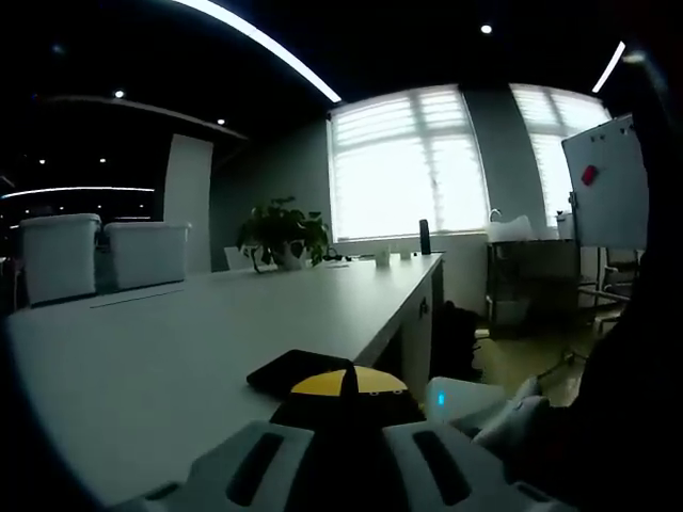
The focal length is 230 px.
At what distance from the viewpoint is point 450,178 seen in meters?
2.02

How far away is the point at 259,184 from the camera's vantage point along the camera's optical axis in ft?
10.12

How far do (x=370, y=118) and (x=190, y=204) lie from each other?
2.59m

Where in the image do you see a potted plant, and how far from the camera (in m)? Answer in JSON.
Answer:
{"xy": [283, 229], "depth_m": 0.907}

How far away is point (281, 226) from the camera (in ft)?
2.97

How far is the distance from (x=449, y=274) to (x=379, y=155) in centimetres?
150.6

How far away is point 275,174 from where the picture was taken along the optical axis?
294.6 centimetres

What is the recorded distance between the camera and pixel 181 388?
97 millimetres

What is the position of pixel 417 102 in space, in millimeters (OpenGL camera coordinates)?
(810, 1837, -2072)

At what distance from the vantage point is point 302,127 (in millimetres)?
2720

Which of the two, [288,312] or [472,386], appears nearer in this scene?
[472,386]

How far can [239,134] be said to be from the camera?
274.3cm

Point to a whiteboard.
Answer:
(608, 181)

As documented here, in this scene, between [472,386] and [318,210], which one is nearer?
[472,386]

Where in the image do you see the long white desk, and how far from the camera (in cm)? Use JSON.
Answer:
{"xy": [213, 320], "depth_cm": 25.2}

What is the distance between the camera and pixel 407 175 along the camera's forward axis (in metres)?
2.22

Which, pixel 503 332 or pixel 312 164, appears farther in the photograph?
pixel 312 164

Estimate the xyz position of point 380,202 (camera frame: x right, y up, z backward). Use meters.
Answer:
(0.344, 0.624, -2.366)

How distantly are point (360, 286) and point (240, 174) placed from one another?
3.69 m

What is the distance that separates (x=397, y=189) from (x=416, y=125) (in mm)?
813
